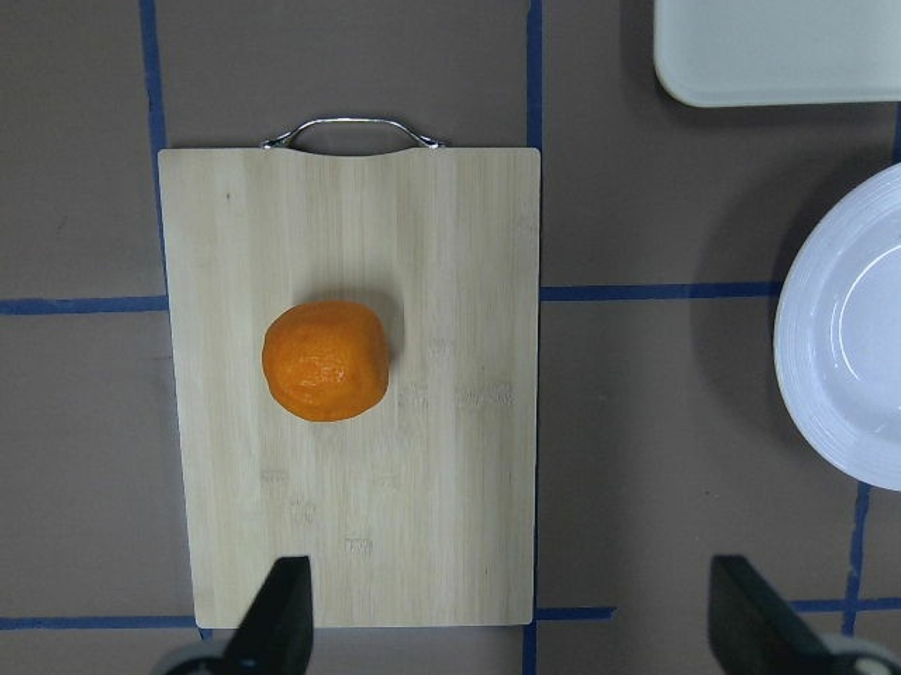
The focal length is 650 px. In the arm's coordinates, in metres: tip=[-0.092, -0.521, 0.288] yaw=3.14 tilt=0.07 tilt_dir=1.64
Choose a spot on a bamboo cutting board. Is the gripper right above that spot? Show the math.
Bamboo cutting board: pixel (404, 499)
Going straight down, the gripper lands at: (470, 353)
Error right in the picture: about -0.046 m
Error up in the picture: about -0.103 m
Picture right, in the arm's axes = (cos(yaw), sin(yaw)) = (cos(3.14), sin(3.14)) = (-1.000, 0.002)
Picture up, in the arm's axes = (-sin(yaw), cos(yaw)) = (-0.002, -1.000)
Move = error right * picture right + error up * picture up = -0.046 * (-1.000, 0.002) + (-0.103) * (-0.002, -1.000) = (0.046, 0.103) m
Target = tip + move = (-0.092, -0.521) + (0.046, 0.103) = (-0.046, -0.418) m
Distance to move = sqrt(0.046^2 + 0.103^2) = 0.113 m
Lined up (within 0.02 m)? 0.113 >= 0.02, so no
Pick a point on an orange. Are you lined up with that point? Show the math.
Orange: pixel (324, 348)
Going straight down, the gripper lands at: (470, 353)
Error right in the picture: about -0.083 m
Error up in the picture: about 0.017 m
Picture right, in the arm's axes = (cos(yaw), sin(yaw)) = (cos(3.14), sin(3.14)) = (-1.000, 0.002)
Picture up, in the arm's axes = (-sin(yaw), cos(yaw)) = (-0.002, -1.000)
Move = error right * picture right + error up * picture up = -0.083 * (-1.000, 0.002) + 0.017 * (-0.002, -1.000) = (0.083, -0.017) m
Target = tip + move = (-0.092, -0.521) + (0.083, -0.017) = (-0.009, -0.538) m
Distance to move = sqrt(0.083^2 + (-0.017)^2) = 0.085 m
Lined up (within 0.02 m)? 0.085 >= 0.02, so no
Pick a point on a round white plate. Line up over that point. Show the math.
Round white plate: pixel (836, 343)
Going straight down, the gripper lands at: (470, 353)
Error right in the picture: about 0.245 m
Error up in the picture: about 0.002 m
Picture right, in the arm's axes = (cos(yaw), sin(yaw)) = (cos(3.14), sin(3.14)) = (-1.000, 0.002)
Picture up, in the arm's axes = (-sin(yaw), cos(yaw)) = (-0.002, -1.000)
Move = error right * picture right + error up * picture up = 0.245 * (-1.000, 0.002) + 0.002 * (-0.002, -1.000) = (-0.245, -0.002) m
Target = tip + move = (-0.092, -0.521) + (-0.245, -0.002) = (-0.337, -0.523) m
Distance to move = sqrt((-0.245)^2 + (-0.002)^2) = 0.245 m
Lined up already (within 0.02 m)? 0.245 >= 0.02, so no
